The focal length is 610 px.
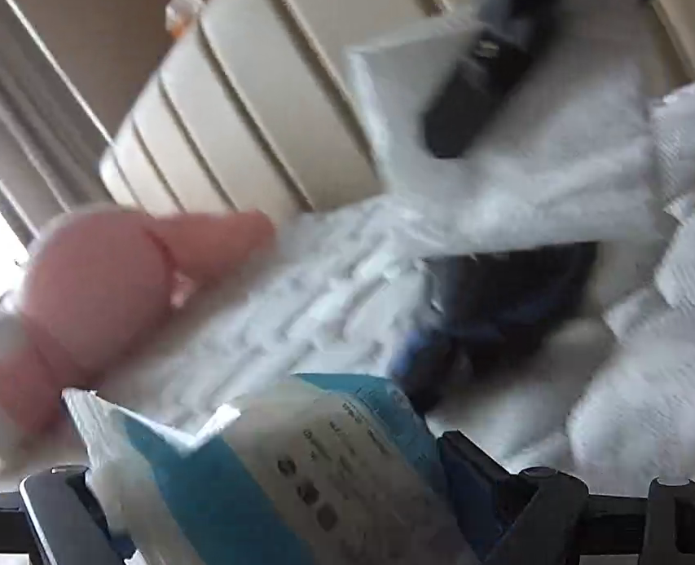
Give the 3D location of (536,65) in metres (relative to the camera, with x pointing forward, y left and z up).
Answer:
(0.162, -0.055, 0.062)

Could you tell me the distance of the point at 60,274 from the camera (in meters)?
0.69

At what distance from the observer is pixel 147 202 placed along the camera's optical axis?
1236 millimetres

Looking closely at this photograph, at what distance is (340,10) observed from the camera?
0.58m

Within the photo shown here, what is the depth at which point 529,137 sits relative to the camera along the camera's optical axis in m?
0.17

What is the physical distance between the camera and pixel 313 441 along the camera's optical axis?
0.354 feet

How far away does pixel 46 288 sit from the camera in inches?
26.92

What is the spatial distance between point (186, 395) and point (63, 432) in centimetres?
26.3

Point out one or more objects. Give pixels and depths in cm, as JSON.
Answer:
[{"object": "white cloth", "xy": [530, 147], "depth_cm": 17.1}, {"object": "soft blue-and-white packet", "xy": [301, 491], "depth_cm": 10.3}]

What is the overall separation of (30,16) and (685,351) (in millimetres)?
1596

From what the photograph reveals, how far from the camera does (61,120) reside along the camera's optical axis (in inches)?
75.81

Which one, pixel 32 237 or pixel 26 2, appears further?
pixel 32 237

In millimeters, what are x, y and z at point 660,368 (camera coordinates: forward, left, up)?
(162, -92, -24)

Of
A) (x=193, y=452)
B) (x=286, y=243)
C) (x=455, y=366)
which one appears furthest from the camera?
(x=286, y=243)

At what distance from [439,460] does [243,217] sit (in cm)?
75.1

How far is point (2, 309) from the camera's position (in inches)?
24.62

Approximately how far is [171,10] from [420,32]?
95.4cm

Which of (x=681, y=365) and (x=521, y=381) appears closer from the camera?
(x=681, y=365)
